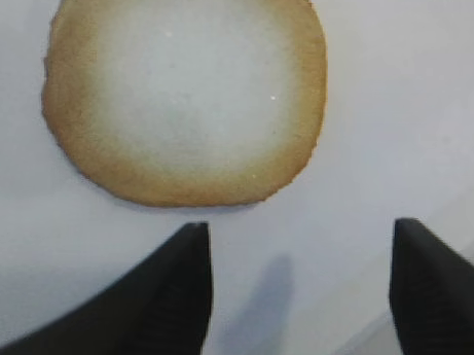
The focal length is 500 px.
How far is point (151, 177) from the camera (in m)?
0.178
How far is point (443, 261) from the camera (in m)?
0.096
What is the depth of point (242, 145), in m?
0.180
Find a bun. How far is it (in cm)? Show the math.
Pixel: (187, 71)
Opposite edges: (45, 71), (327, 71)
Size in the image = 327 − 45 = 282 px
True size ≈ 9.4 cm
Distance = focal length × true size / size in the image = 500 × 9.4 / 282 = 16.7 cm
